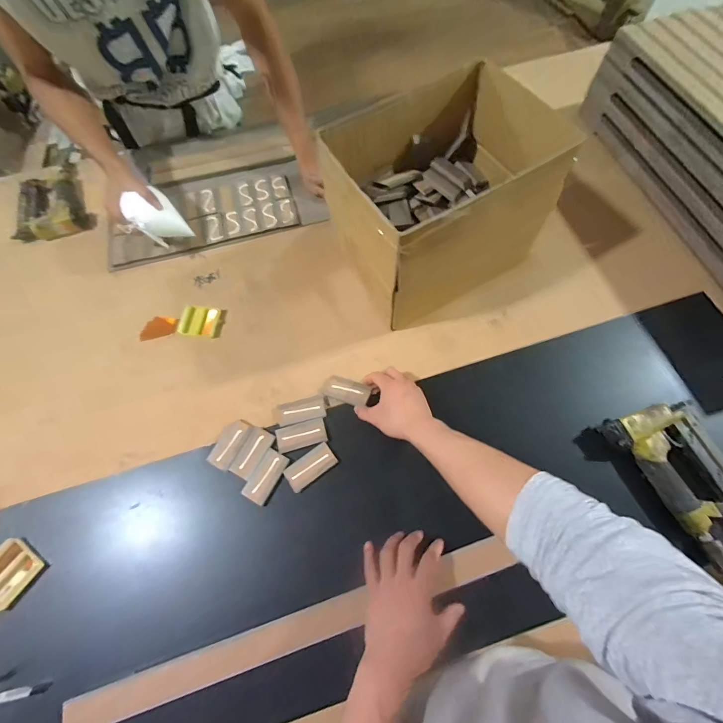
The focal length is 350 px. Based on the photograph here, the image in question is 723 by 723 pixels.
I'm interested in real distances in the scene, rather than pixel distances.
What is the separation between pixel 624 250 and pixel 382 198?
0.585 m

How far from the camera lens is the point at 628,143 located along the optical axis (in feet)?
2.445

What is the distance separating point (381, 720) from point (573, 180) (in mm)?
989

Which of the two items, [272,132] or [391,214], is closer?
[391,214]

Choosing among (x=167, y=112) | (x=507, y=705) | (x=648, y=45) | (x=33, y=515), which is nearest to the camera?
(x=507, y=705)

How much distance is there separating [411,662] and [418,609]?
1.94 inches

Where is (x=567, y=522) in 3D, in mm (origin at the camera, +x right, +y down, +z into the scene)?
(178, 139, 300)

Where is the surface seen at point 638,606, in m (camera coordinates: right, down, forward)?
(0.187, 0.166, 0.235)

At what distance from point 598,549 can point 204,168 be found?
3.238 ft

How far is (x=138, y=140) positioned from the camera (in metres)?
0.859

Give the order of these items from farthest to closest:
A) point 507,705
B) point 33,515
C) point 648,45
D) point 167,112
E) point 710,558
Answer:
point 167,112, point 648,45, point 33,515, point 710,558, point 507,705

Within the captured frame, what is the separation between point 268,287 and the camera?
2.275ft

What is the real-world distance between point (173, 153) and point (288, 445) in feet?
2.501

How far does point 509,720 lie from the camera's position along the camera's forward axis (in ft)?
0.949

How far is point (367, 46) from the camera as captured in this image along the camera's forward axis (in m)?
1.957

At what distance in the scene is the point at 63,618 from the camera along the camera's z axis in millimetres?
509

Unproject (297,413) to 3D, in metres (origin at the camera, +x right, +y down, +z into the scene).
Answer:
(-0.108, 0.087, 0.581)

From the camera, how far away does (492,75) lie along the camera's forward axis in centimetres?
55.3

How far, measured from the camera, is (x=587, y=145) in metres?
0.826

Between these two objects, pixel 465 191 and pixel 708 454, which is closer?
pixel 708 454

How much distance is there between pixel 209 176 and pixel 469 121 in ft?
1.914

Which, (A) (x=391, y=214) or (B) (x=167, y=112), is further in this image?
(B) (x=167, y=112)

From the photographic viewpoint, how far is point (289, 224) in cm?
74.8
